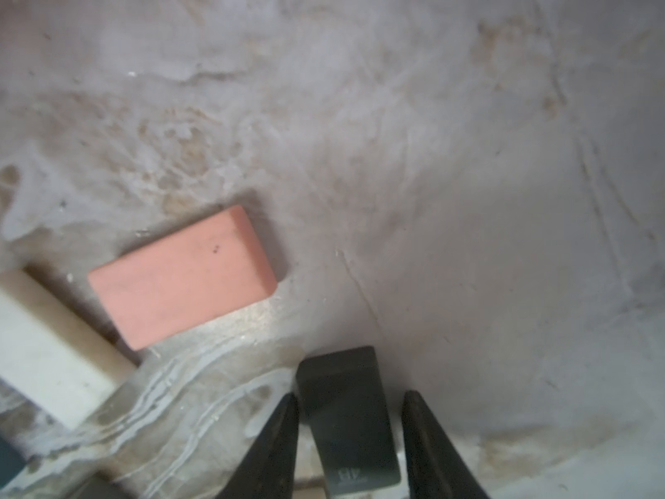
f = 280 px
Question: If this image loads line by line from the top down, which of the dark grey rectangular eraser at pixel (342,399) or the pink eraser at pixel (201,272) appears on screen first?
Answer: the pink eraser

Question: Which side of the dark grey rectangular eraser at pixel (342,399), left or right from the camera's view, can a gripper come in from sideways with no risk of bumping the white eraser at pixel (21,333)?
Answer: right

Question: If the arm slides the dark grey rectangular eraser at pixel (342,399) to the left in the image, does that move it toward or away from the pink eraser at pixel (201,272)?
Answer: toward

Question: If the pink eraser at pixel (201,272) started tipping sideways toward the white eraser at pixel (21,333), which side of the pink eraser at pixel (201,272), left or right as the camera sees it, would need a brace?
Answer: left

